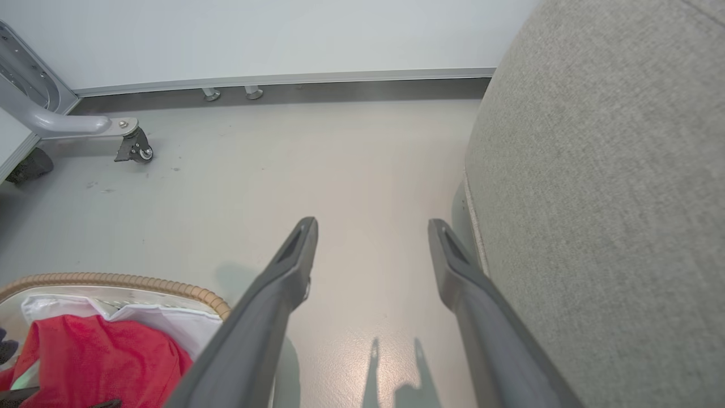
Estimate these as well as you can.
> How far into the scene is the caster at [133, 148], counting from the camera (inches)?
19.7 inches
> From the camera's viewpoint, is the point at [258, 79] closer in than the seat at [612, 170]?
No
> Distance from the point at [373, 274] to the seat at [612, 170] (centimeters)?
30.3 centimeters
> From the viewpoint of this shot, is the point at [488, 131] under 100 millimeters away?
No
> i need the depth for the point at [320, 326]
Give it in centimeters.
35.3 centimeters
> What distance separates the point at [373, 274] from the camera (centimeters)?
38.6 centimeters
